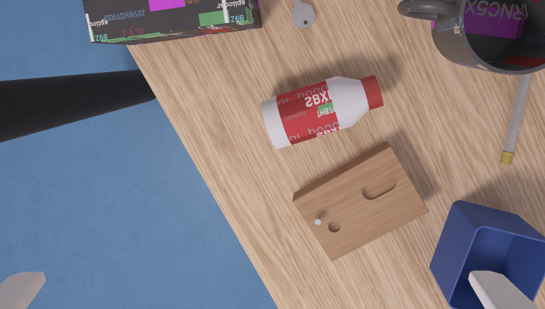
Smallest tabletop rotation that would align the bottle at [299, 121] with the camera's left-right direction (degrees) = 19
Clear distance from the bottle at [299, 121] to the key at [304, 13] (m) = 0.054
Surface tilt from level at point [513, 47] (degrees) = 86
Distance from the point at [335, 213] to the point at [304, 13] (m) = 0.194
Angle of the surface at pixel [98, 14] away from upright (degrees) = 90
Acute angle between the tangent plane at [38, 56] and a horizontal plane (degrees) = 0
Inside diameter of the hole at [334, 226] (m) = 0.012
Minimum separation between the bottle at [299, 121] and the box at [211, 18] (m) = 0.064
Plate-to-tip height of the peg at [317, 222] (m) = 0.011
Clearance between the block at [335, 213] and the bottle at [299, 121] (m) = 0.035
